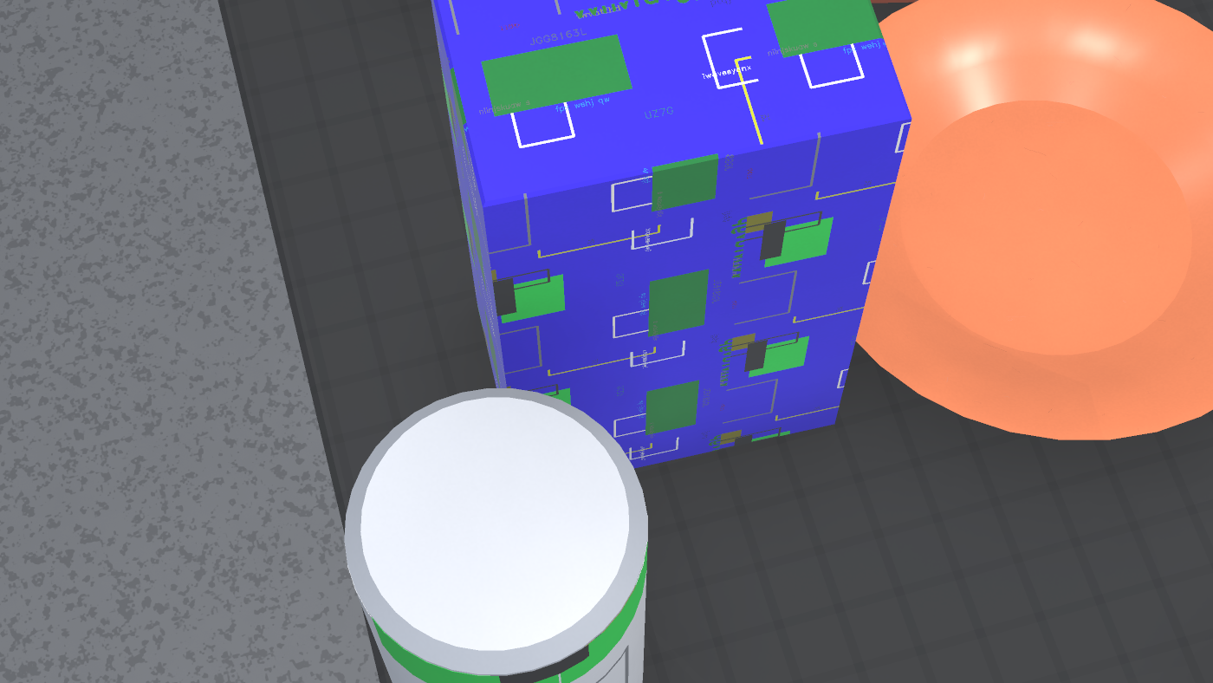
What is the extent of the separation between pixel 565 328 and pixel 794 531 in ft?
0.393

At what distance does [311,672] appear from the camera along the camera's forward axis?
3.820 feet

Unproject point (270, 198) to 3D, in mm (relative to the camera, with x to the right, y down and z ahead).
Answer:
(-102, -43, 595)

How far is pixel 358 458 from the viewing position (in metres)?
0.558

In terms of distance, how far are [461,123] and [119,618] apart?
83.4 cm

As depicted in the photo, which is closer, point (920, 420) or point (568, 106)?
point (568, 106)

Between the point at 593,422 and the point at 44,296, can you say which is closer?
the point at 593,422

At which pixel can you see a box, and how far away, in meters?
(673, 204), 0.421 meters

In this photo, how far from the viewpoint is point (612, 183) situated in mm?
406

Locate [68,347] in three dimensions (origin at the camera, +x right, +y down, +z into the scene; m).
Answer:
(-0.347, 0.004, 1.257)

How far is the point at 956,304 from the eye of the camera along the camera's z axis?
0.573 meters

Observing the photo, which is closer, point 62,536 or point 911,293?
point 911,293

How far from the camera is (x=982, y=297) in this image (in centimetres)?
57.4

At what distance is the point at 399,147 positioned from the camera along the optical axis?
0.602 m

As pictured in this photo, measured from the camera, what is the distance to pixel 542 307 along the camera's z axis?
0.450 meters

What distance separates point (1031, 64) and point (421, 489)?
0.274m

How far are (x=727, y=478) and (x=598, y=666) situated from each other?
5.09 inches

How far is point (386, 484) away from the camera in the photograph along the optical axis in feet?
1.392
